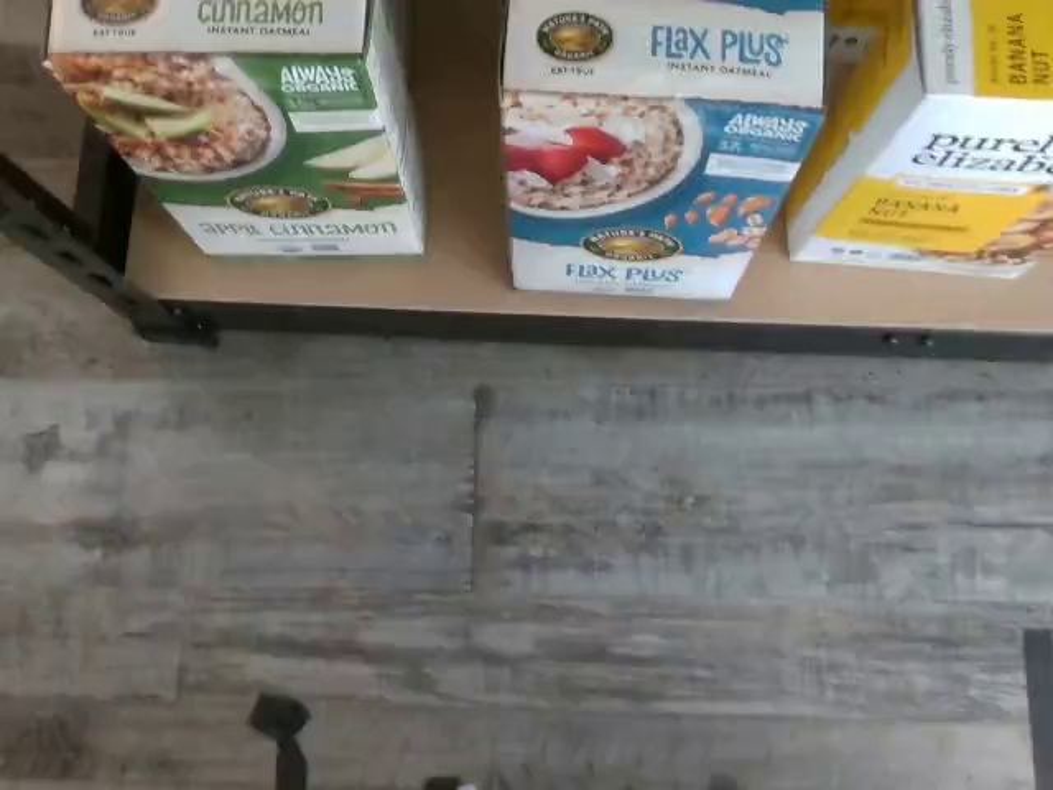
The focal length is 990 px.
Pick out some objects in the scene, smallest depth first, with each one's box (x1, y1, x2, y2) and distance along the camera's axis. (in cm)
blue oatmeal box: [502, 0, 824, 300]; 41.3 cm
green oatmeal box: [46, 0, 424, 257]; 42.5 cm
yellow white cereal box: [788, 0, 1053, 276]; 42.8 cm

